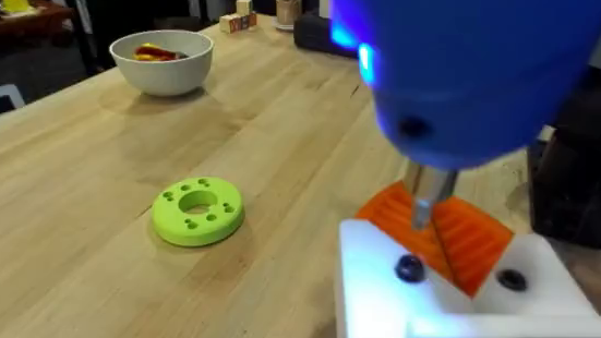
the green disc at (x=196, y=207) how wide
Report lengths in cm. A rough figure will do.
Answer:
8 centimetres
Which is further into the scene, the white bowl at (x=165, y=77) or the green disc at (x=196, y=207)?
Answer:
The white bowl
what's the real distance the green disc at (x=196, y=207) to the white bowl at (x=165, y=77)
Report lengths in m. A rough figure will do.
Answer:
0.25 metres
